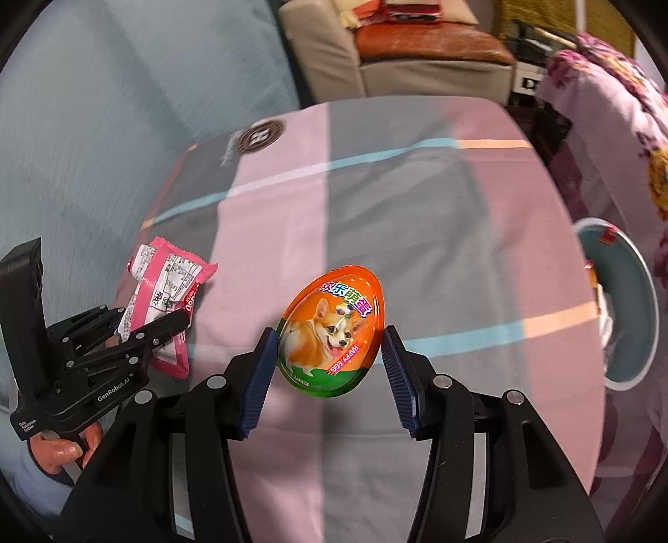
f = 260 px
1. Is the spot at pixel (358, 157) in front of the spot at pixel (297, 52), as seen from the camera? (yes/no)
Yes
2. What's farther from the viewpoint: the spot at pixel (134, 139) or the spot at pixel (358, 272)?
The spot at pixel (134, 139)
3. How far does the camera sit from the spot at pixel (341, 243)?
Approx. 0.225 metres
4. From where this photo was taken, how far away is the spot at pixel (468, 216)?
Approx. 0.202 metres
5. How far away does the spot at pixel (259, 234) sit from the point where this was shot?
Approx. 0.256 metres
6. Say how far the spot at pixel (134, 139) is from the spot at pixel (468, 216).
Approx. 0.535 metres
